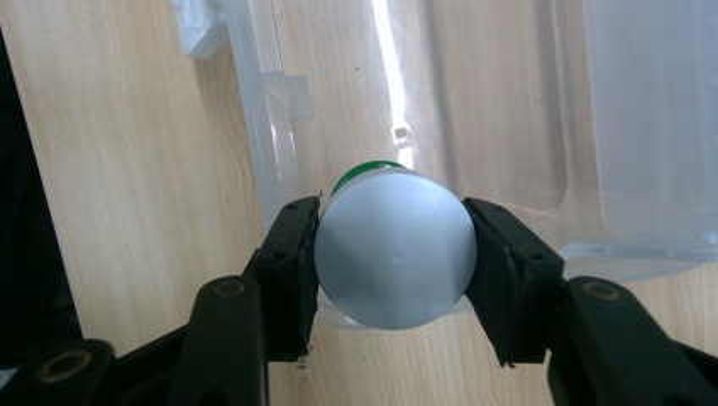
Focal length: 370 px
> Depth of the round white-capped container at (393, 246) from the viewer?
About 8.2 centimeters.
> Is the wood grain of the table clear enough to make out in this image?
Yes, the pale wood grain can be made out.
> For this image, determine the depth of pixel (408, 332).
About 24.9 centimeters.
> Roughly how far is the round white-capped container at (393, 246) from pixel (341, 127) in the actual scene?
About 16.3 centimeters.
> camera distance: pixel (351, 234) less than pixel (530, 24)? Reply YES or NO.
YES.
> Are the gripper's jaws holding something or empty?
The jaws are closed around a round object.
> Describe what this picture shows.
A black gripper holds a container with a round silvery-grey top above a light wood table, with a clear plastic box beneath and behind it.
